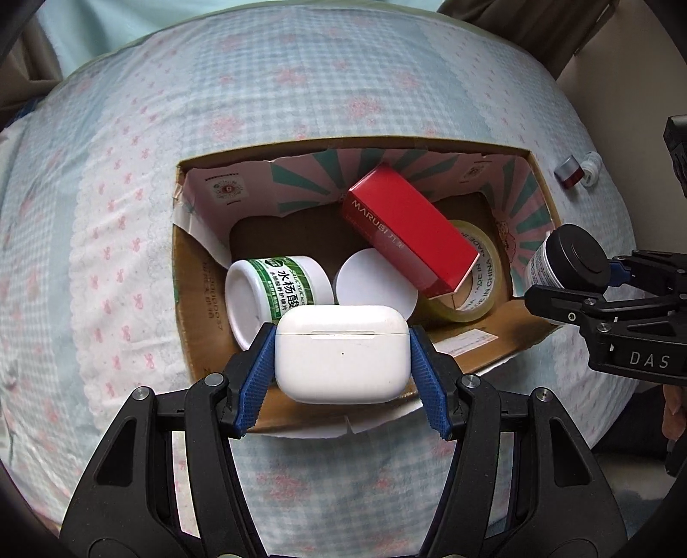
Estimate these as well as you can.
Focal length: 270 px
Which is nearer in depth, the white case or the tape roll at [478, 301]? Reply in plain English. The nearer to the camera, of the white case and the tape roll at [478, 301], is the white case.
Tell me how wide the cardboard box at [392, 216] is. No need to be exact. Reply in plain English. The cardboard box at [392, 216] measures 5 cm across.
